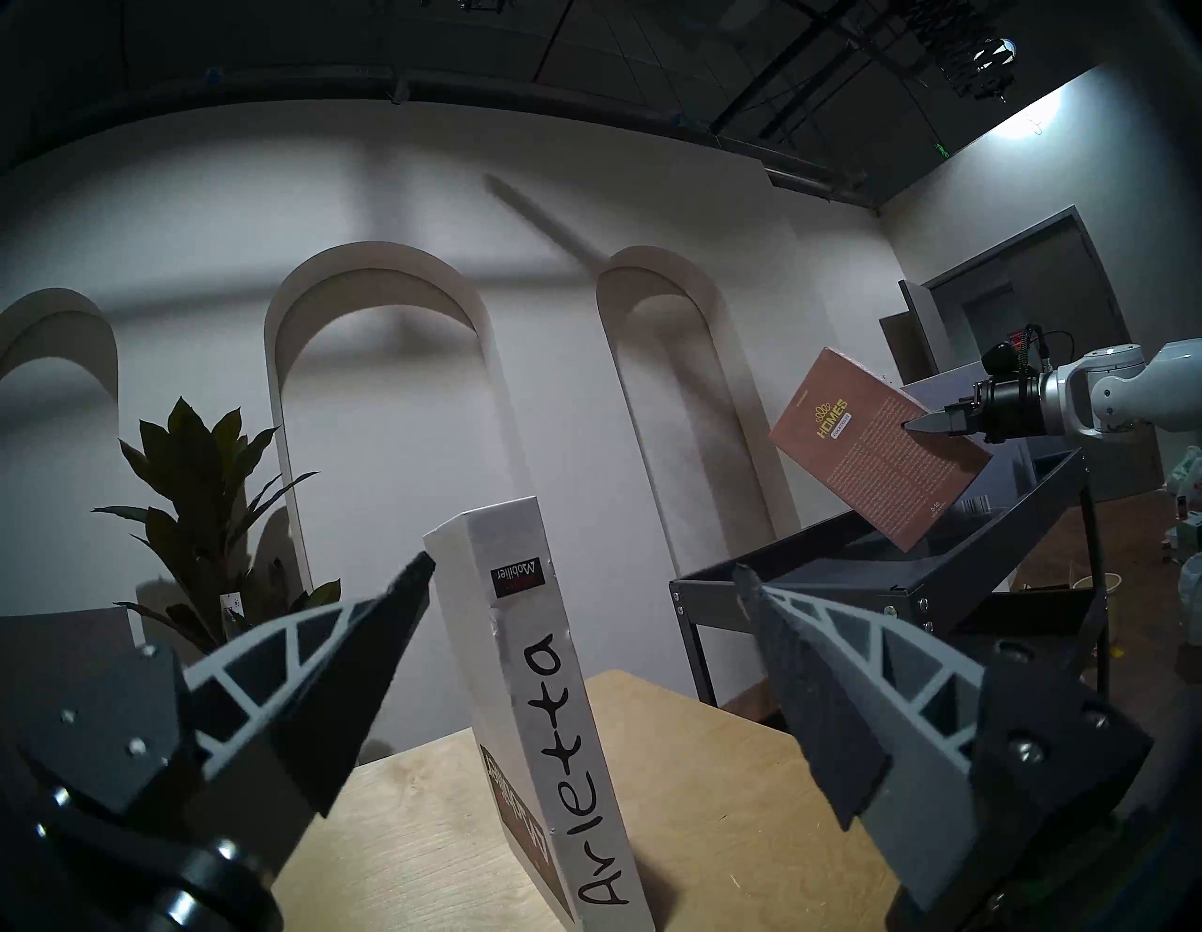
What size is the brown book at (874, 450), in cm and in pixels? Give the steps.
Physical size ≈ 27.0 cm
Edge pixels: (795, 394), (950, 505)
Size in pixels = √((950 - 795)² + (505 - 394)²) = 191 px
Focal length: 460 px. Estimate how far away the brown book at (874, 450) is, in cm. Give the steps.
Distance from the camera = focal length · physical size / size in pixels = 460 · 27.0 / 191 = 65.0 cm
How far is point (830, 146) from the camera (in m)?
4.717
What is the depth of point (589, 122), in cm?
231.6
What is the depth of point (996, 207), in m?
2.854
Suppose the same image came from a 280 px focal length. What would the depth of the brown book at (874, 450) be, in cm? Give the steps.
Distance from the camera = focal length · physical size / size in pixels = 280 · 27.0 / 191 = 39.6 cm
